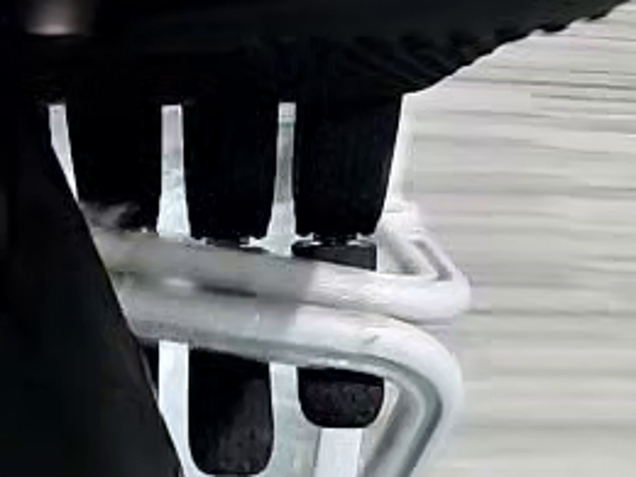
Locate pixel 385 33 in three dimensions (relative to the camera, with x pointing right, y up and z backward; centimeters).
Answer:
(0.5, 1.5, -6.1)

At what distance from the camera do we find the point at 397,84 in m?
0.085

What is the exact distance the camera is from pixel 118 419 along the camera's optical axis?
61 millimetres

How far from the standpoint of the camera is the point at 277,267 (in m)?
0.101

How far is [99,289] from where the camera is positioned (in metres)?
0.059

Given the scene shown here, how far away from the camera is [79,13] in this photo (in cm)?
5.1

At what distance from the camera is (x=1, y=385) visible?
0.164 feet

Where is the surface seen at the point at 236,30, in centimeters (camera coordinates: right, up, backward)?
(-0.6, 1.5, -5.6)

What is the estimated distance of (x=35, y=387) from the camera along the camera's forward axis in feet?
0.172

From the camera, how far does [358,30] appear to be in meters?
0.060

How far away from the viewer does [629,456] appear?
0.765 metres
